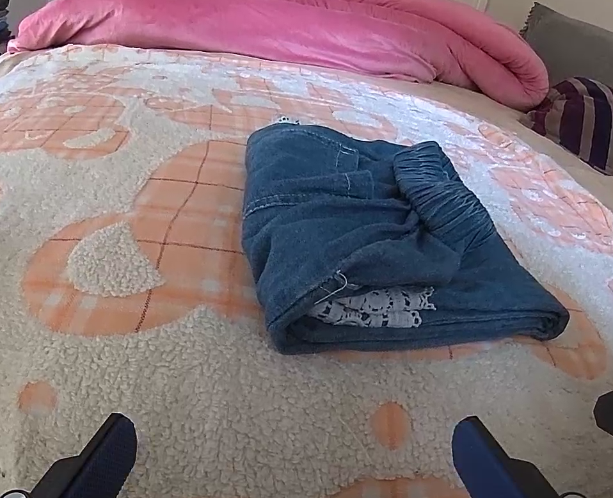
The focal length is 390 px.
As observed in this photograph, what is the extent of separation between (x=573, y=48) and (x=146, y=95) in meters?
2.019

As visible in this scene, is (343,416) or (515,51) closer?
(343,416)

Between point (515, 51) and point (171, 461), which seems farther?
point (515, 51)

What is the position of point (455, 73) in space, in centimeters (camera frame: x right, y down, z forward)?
(48.8, -59.5, 114.7)

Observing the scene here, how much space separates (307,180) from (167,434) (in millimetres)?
137

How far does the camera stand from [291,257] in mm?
161

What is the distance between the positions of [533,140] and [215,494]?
0.972 m

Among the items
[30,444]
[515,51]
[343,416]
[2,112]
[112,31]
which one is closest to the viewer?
[30,444]

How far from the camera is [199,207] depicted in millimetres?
249

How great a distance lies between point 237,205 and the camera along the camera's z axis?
0.261 m

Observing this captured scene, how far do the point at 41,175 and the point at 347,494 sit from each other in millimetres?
293

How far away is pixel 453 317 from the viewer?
0.188 metres

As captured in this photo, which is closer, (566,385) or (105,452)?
(105,452)

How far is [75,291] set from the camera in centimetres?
16.7

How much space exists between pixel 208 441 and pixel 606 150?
4.008 ft

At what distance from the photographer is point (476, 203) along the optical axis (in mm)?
193

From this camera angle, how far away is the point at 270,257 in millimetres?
169

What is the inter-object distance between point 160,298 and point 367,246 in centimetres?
9.8

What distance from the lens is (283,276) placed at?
15.8cm

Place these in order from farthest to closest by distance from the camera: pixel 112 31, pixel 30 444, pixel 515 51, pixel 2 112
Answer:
pixel 515 51
pixel 112 31
pixel 2 112
pixel 30 444

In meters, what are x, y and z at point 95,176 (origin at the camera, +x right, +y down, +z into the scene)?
(-0.154, -0.059, 0.258)

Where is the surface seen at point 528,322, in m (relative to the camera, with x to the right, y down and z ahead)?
(0.131, 0.038, 0.201)

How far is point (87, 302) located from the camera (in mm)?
164
